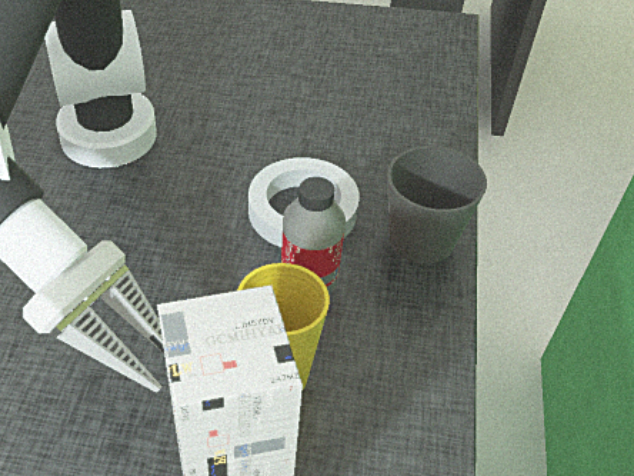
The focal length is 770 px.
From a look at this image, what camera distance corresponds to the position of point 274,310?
454 mm

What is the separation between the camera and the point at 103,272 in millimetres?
560

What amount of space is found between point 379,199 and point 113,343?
0.380 meters

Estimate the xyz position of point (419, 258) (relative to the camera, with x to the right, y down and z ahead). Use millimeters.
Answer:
(98, 20, 762)

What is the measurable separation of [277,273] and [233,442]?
19.4 centimetres

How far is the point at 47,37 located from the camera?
0.750 metres

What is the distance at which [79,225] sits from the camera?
77.8 cm

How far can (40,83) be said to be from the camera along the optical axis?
3.083ft

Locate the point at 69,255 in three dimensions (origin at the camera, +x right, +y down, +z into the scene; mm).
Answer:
(-175, 12, 532)

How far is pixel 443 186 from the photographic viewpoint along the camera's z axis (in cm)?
78.1

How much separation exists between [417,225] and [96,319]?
0.318 meters

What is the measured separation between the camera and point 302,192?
659mm

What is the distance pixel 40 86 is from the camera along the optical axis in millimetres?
936

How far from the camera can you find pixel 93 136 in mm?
822

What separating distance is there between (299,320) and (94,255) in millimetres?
181

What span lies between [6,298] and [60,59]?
241mm

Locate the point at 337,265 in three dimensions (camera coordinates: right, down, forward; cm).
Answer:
(1.9, 2.5, 71.5)
